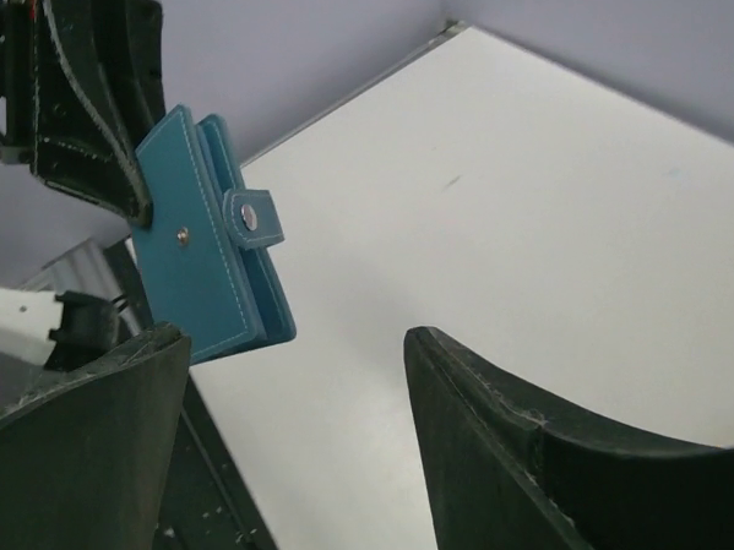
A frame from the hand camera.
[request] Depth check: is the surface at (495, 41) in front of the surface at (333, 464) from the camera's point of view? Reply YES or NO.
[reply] NO
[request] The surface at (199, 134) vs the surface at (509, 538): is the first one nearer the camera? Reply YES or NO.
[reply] NO
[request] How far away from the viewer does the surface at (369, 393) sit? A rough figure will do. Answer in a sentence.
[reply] Measured from the camera, the surface at (369, 393) is 58 cm away.
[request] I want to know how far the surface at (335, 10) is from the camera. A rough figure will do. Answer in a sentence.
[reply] The camera sees the surface at (335, 10) at a depth of 85 cm.
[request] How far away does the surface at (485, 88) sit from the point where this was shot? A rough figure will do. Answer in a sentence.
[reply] The camera sees the surface at (485, 88) at a depth of 83 cm.
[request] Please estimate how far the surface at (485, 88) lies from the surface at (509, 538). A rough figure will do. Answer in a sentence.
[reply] The Euclidean distance from the surface at (485, 88) to the surface at (509, 538) measures 83 cm.
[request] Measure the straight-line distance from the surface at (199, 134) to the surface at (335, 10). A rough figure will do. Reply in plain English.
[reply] Straight-line distance, the surface at (199, 134) to the surface at (335, 10): 74 cm.
